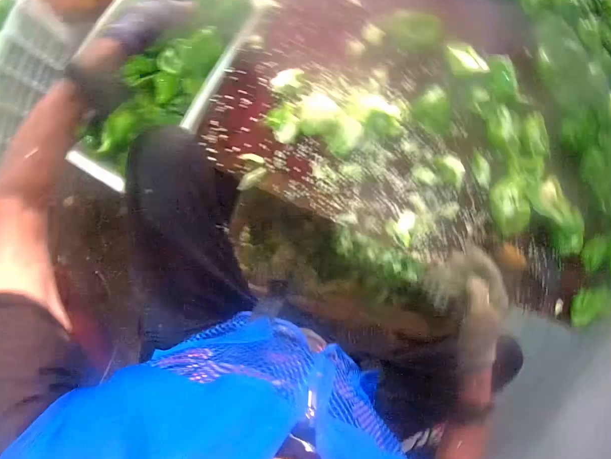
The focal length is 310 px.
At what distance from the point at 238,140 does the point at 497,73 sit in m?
0.473

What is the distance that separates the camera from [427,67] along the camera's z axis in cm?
47.1

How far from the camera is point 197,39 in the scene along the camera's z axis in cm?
48.9

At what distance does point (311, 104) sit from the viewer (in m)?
0.412

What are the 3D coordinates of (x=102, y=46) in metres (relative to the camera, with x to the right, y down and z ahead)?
(-0.201, -0.182, 0.219)

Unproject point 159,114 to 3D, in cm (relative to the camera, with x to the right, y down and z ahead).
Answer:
(-29.8, -23.4, 55.3)

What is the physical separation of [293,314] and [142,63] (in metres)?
0.545

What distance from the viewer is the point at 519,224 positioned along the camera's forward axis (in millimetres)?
475

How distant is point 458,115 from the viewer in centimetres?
48.1

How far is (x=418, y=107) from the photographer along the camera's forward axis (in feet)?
1.469

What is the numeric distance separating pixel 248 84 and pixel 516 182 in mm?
501

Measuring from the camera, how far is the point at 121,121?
0.549m

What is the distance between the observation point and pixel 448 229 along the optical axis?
0.489 m

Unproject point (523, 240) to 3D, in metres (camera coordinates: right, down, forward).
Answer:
(0.427, 0.032, 0.491)

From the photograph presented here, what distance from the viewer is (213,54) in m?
0.514
